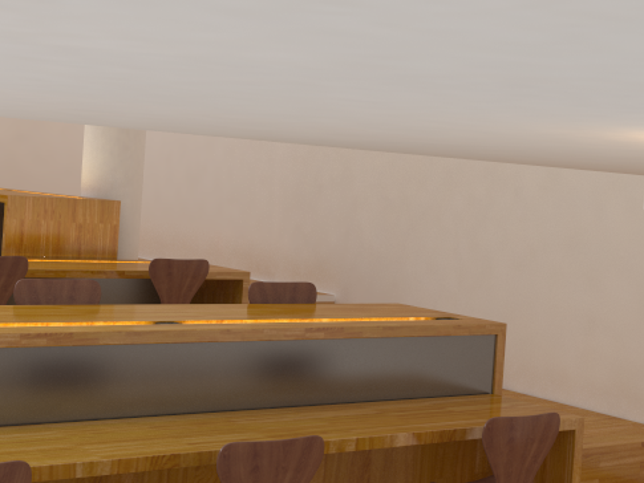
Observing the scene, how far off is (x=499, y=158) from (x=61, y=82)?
1402 millimetres

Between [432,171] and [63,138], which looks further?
[63,138]

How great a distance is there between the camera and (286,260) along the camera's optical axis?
362 inches

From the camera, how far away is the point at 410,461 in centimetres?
495

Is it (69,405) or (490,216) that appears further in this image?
(490,216)

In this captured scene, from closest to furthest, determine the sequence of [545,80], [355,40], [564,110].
1. [355,40]
2. [545,80]
3. [564,110]

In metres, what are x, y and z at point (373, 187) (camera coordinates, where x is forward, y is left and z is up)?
(8.33, -0.37, 0.38)

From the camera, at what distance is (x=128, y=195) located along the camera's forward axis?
810cm

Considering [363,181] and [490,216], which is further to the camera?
[363,181]

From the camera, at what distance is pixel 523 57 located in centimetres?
66

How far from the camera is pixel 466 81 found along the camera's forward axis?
823 mm

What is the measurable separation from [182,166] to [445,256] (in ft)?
11.8

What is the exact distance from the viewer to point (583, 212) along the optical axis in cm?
677

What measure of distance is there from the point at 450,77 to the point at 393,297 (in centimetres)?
734

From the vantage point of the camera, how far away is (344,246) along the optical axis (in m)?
8.58

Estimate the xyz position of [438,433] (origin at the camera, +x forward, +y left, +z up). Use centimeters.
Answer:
(437, -43, -71)

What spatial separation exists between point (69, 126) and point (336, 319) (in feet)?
22.5

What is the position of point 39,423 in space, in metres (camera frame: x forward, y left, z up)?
(4.02, 0.96, -0.62)

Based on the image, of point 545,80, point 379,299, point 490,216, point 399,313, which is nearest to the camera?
point 545,80

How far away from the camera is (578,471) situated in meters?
4.84

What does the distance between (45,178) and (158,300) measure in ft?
12.6

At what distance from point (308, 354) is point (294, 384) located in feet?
0.42

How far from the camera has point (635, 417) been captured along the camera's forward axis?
6442 millimetres
